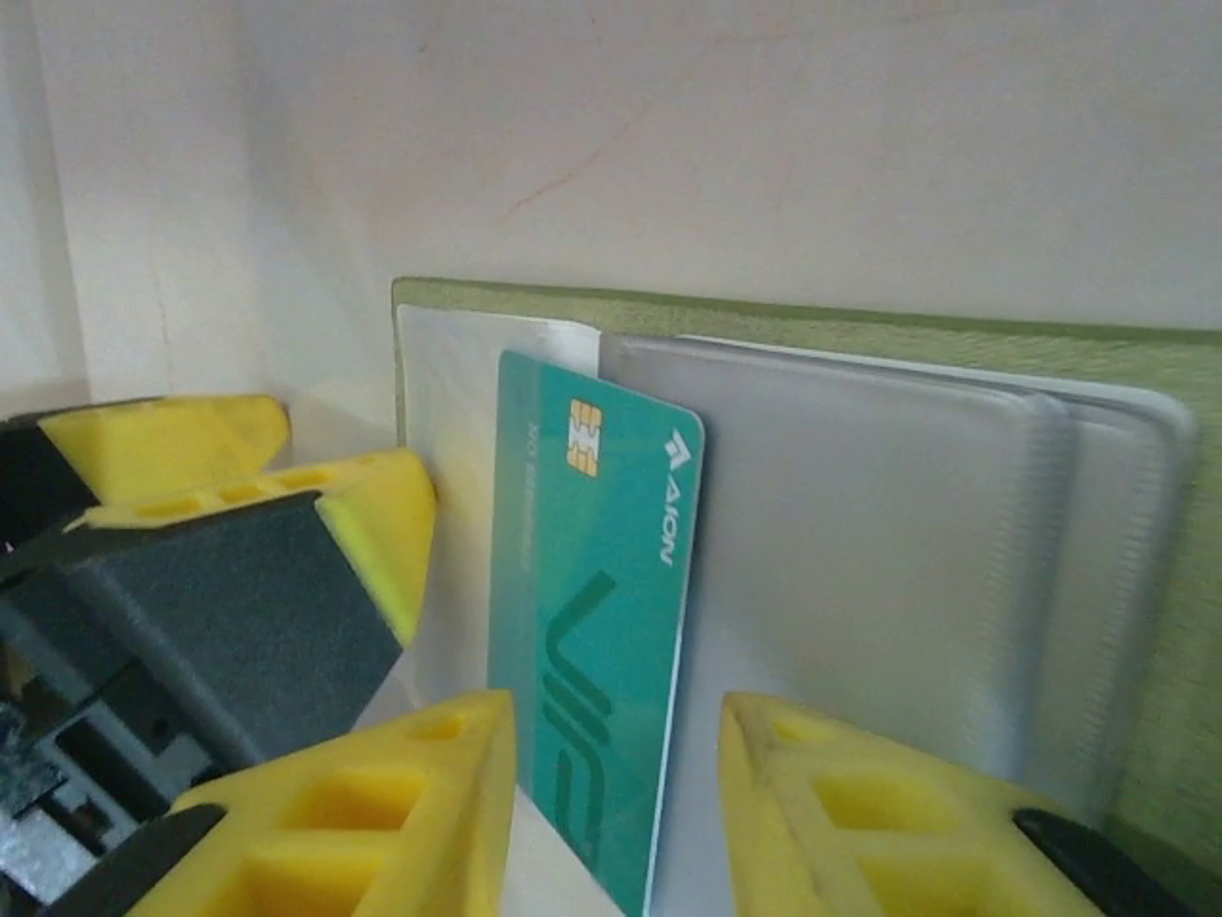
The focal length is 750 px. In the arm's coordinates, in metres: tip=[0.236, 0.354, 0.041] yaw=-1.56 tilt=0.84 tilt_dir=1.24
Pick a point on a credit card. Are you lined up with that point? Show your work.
Credit card: at (600, 459)
Where the gripper would land, going straight down: (759, 652)
Offset right in the picture ≈ -0.034 m
Offset up in the picture ≈ 0.025 m
Picture right, in the arm's axes = (cos(yaw), sin(yaw)) = (cos(-1.56), sin(-1.56)) = (0.011, -1.000)
Picture up, in the arm's axes = (-sin(yaw), cos(yaw)) = (1.000, 0.011)
Move = offset right × picture right + offset up × picture up = -0.034 × (0.011, -1.000) + 0.025 × (1.000, 0.011) = (0.025, 0.034) m
Goal = tip + move = (0.236, 0.354) + (0.025, 0.034) = (0.261, 0.388) m
Length of the move = √(0.025² + 0.034²) = 0.042 m
Lined up (within 0.02 m)? 0.042 ≥ 0.02, so no
